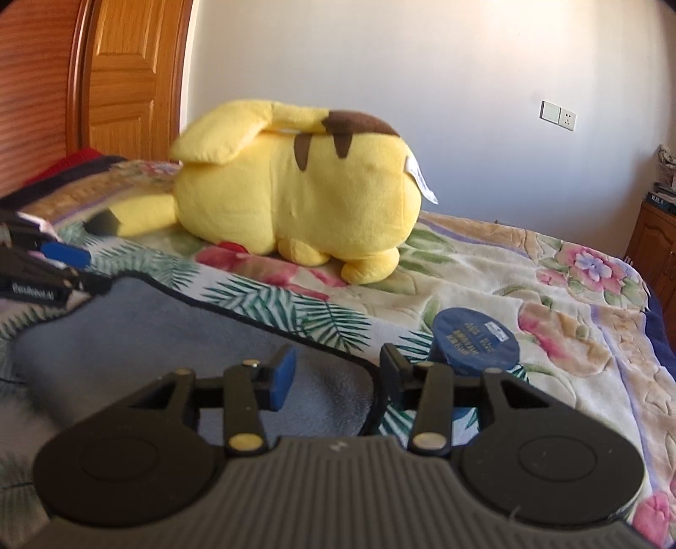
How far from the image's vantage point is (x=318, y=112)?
0.388m

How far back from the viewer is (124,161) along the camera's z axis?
0.721m

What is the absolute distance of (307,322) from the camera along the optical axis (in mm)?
294

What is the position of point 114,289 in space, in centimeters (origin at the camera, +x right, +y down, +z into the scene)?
(-23.6, 1.3, 26.6)

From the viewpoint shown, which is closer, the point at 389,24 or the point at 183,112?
the point at 389,24

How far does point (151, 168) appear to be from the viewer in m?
0.717

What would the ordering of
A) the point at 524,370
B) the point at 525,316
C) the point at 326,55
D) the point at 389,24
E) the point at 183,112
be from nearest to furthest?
the point at 524,370, the point at 525,316, the point at 389,24, the point at 326,55, the point at 183,112

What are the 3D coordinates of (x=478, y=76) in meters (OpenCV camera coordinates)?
(0.585, -0.842, 1.025)

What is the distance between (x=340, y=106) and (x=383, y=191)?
1.135 metres

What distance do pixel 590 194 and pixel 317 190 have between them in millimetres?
1376

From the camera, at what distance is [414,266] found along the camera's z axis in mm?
460

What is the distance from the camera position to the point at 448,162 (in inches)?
49.21

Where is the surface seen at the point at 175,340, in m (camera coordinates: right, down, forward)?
(-0.137, 0.053, 0.232)

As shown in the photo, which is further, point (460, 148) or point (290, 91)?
point (290, 91)

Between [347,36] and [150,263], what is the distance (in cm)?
133.6

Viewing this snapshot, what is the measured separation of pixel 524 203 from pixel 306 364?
1348 millimetres

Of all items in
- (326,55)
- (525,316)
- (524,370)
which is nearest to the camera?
(524,370)

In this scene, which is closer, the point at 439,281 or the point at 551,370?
the point at 551,370

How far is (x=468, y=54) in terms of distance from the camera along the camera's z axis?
3.250ft

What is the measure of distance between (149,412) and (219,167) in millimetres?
398

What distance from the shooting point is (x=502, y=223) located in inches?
50.40

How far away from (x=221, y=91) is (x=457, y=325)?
5.688ft

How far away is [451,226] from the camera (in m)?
0.600
